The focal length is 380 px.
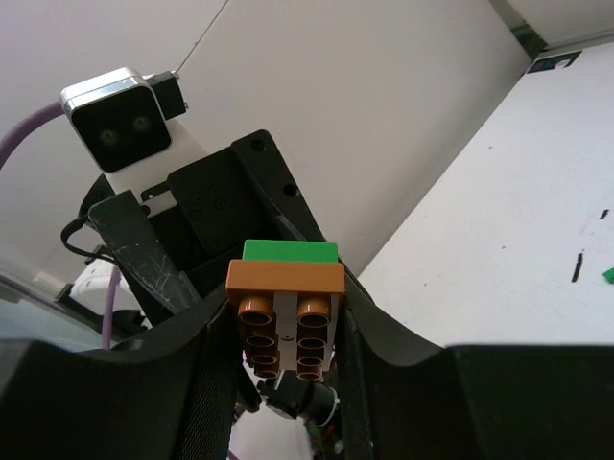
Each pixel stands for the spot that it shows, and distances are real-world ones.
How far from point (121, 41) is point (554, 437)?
84.4cm

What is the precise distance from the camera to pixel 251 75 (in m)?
0.751

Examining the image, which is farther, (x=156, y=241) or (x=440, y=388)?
(x=156, y=241)

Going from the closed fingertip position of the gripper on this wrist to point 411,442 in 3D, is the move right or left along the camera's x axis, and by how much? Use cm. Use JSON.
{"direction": "right", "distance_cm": 2.0}

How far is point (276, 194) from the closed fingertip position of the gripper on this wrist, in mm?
57

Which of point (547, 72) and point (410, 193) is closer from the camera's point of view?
point (547, 72)

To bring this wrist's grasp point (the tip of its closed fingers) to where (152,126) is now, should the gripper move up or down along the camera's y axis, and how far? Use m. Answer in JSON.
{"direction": "up", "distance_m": 0.076}

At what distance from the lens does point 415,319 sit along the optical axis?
1.970 ft

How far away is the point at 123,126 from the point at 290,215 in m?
0.100

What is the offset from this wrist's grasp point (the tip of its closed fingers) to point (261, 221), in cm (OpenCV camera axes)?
(-2.0, -2.4, 6.4)

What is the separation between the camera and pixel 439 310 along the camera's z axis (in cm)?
56.7

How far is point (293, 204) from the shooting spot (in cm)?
18.7

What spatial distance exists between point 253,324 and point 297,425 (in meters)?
0.662

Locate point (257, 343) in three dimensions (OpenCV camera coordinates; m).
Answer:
(-0.016, 0.035, 0.121)

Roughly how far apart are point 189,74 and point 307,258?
0.727 metres

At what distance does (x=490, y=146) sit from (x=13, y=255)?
97.9 centimetres

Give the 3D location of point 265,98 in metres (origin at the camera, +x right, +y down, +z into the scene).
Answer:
(-0.086, -0.282, 0.769)

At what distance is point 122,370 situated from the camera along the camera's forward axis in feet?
0.156

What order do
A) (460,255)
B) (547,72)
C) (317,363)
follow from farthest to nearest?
(547,72) → (460,255) → (317,363)

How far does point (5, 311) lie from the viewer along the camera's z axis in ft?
2.573

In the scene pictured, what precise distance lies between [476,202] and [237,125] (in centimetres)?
48.8

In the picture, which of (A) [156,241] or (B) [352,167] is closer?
(A) [156,241]

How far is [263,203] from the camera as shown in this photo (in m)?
0.197

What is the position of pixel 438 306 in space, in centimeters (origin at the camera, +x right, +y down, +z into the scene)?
(20.2, 10.8, 57.5)

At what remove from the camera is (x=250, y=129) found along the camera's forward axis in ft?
2.579

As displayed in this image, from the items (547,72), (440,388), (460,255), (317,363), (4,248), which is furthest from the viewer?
(4,248)

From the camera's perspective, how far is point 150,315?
187mm
